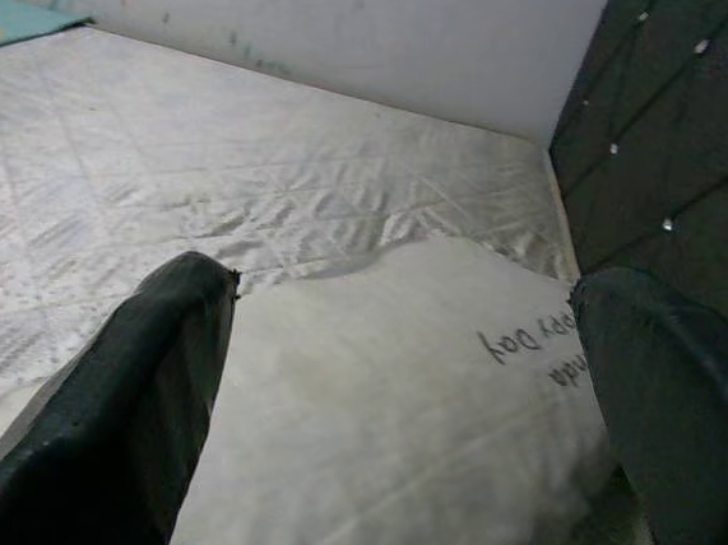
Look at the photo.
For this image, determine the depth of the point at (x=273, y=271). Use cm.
It's roughly 69.7 centimeters from the lens.
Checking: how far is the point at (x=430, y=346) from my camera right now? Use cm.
40.0 centimeters, roughly.
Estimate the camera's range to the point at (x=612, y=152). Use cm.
It's about 81.7 centimeters away.
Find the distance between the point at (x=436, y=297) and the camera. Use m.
0.455 meters or so.
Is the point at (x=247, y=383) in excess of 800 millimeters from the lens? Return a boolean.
False
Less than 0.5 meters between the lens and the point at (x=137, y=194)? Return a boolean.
False
